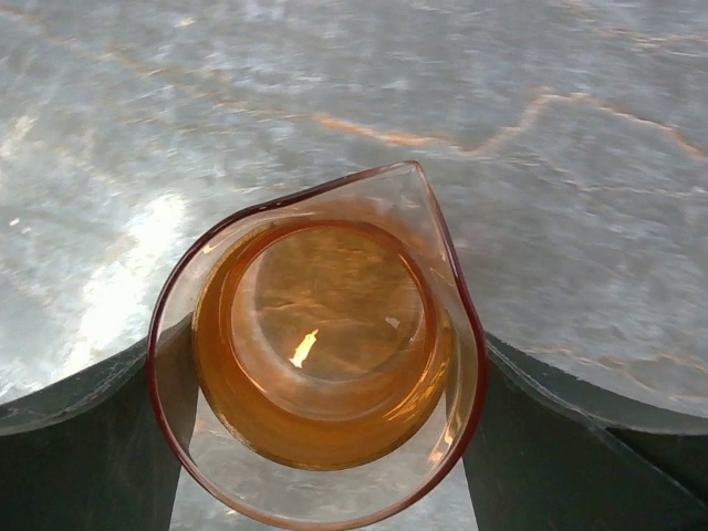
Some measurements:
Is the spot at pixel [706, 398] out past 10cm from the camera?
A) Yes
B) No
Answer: A) Yes
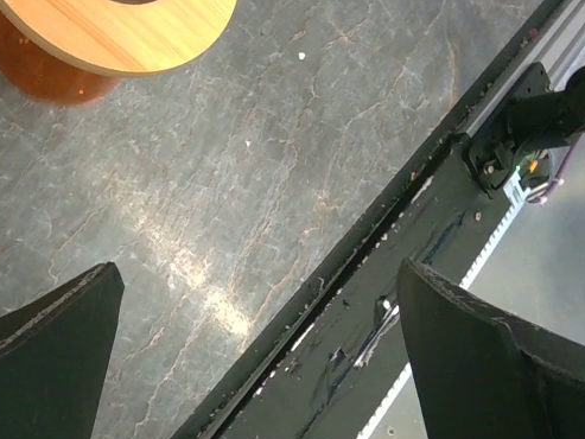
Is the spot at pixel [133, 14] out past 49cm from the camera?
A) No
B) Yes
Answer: A) No
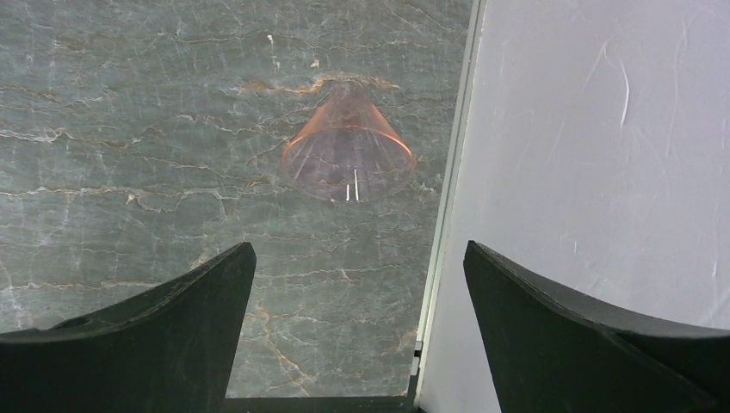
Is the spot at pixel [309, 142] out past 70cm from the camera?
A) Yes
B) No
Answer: B) No
